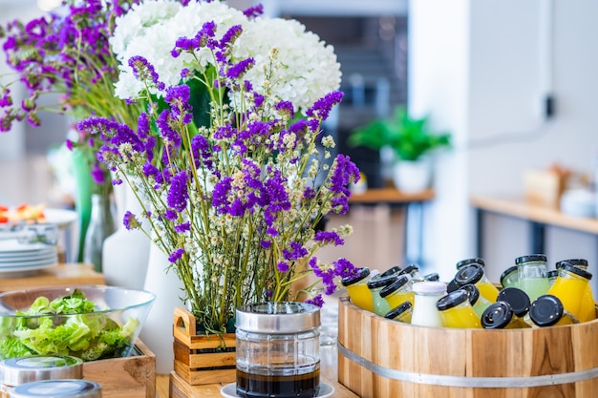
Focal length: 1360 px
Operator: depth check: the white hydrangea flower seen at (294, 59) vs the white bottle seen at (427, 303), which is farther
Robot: the white hydrangea flower
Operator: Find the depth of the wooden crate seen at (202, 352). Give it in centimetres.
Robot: 210.8 centimetres
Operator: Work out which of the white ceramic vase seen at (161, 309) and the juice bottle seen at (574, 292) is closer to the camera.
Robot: the juice bottle
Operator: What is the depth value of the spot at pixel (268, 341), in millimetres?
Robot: 1911 millimetres
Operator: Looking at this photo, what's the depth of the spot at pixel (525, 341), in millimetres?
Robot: 1860 millimetres
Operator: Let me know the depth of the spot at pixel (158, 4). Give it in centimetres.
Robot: 236.8 centimetres
